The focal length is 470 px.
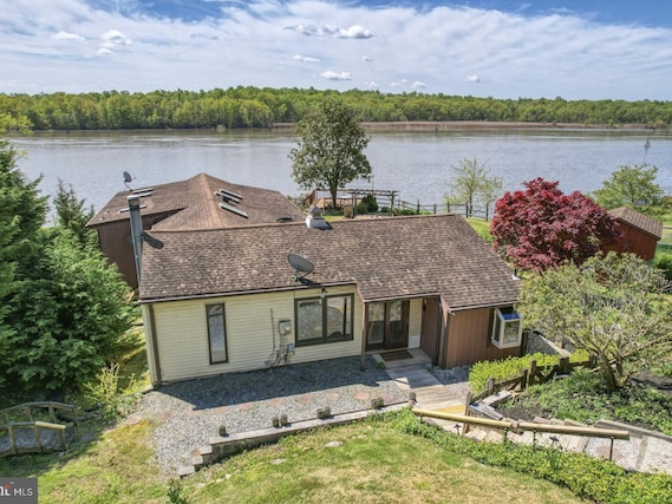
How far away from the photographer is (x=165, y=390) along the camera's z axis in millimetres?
11781

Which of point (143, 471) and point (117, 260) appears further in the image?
point (117, 260)

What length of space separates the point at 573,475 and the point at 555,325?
4156 mm

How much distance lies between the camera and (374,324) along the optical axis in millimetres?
13535

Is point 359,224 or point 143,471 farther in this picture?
point 359,224

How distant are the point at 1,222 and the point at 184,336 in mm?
5547

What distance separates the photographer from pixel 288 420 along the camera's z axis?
10168 millimetres

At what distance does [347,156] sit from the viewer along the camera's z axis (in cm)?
3357

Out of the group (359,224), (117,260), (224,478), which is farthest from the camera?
(117,260)

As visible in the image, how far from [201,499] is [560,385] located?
26.4 feet

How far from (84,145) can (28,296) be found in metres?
64.3

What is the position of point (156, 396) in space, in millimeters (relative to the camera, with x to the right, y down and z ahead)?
(-4393, 3526, 11546)

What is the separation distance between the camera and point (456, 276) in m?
13.4

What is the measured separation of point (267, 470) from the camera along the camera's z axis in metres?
8.39

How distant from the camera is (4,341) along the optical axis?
1077cm

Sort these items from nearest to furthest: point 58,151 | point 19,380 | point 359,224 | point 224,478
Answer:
point 224,478 → point 19,380 → point 359,224 → point 58,151

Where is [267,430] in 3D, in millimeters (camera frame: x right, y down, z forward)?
(-1386, 3609, 9557)

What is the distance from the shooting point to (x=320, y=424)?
9788mm

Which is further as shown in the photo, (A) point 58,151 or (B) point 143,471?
(A) point 58,151

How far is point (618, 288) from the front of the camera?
34.7 feet

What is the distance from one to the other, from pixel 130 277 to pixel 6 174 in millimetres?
7302

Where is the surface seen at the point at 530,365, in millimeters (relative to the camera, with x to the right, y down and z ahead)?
(4505, 2621, 10939)

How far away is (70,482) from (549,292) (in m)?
10.7
